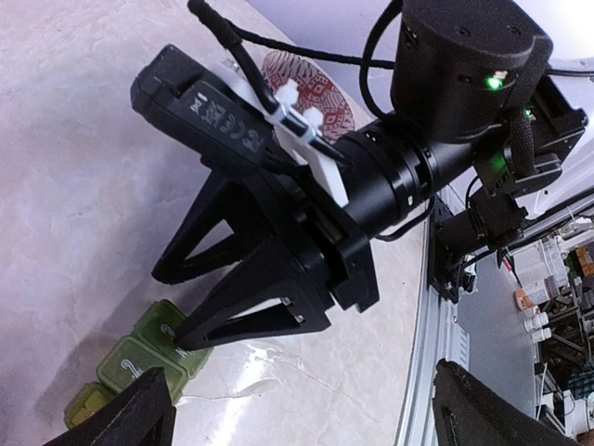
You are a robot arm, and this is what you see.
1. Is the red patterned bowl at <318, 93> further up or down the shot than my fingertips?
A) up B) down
A
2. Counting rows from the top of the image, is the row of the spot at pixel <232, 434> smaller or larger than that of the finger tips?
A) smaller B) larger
B
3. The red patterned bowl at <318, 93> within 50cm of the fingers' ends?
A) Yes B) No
A
